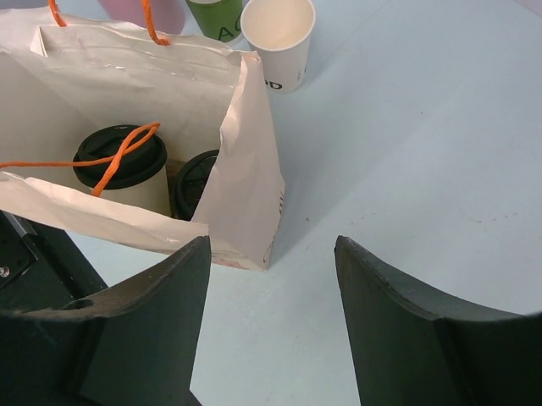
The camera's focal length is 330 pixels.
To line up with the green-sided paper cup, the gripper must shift left.
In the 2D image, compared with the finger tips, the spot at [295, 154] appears higher.
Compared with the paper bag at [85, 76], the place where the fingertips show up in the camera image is lower.
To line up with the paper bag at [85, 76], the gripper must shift left.
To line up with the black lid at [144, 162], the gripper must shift left.
